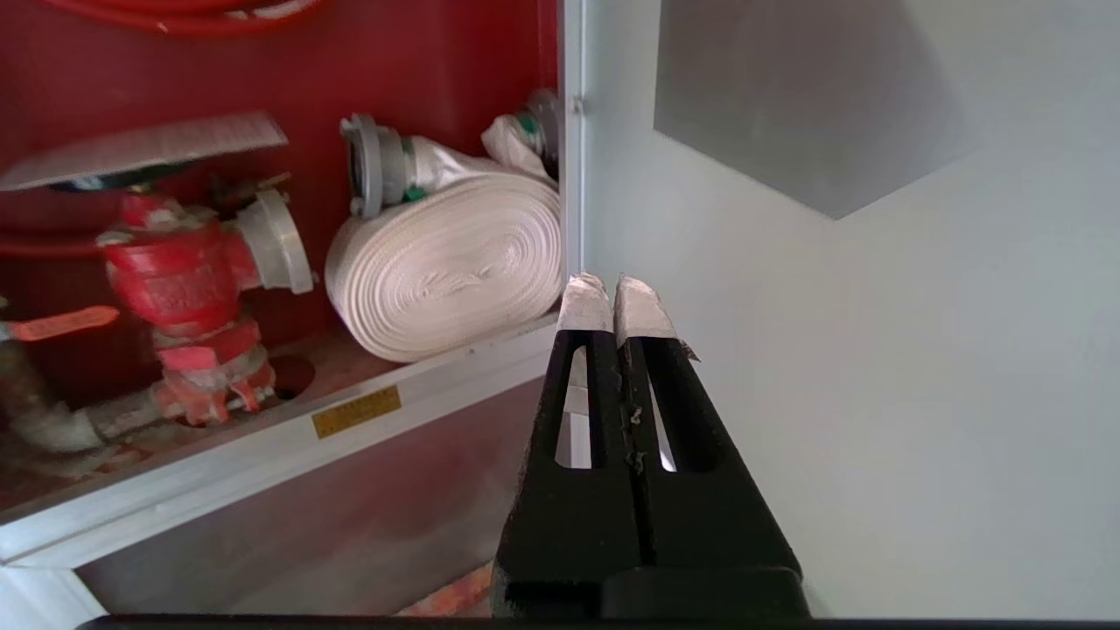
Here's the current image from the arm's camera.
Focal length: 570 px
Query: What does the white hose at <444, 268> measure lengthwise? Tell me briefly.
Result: The length of the white hose at <444, 268> is about 26.5 cm.
